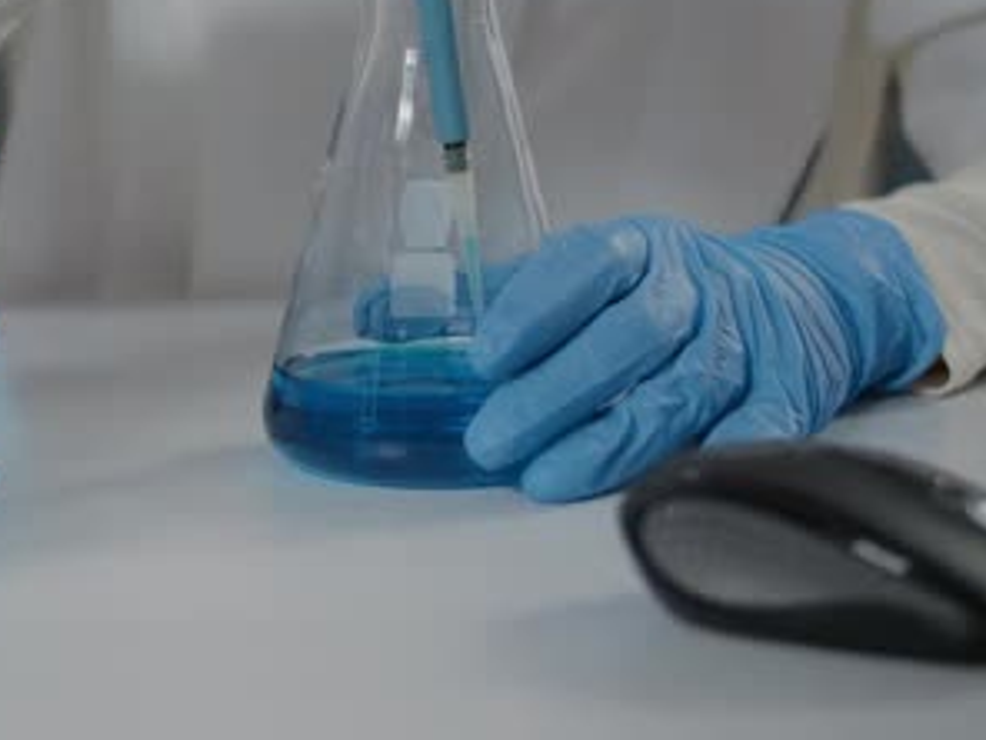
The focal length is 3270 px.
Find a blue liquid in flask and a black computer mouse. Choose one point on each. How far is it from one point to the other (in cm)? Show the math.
Blue liquid in flask: pixel (381, 418), depth ≈ 78.3 cm
Black computer mouse: pixel (854, 555), depth ≈ 66.1 cm
Gap in the image plane ≈ 8.9 cm
Depth gap = 78.3 - 66.1 = 12.2 cm
Distance = sqrt(gap in the image plane^2 + depth gap^2) = sqrt(8.9^2 + 12.2^2) = 15.1 cm
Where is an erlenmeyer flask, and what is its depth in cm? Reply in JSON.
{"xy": [408, 231], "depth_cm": 79.6}
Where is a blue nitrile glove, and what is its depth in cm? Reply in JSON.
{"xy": [694, 345], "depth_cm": 80.6}
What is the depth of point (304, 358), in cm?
80.8
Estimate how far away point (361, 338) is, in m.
0.802
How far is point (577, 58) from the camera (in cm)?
116.6
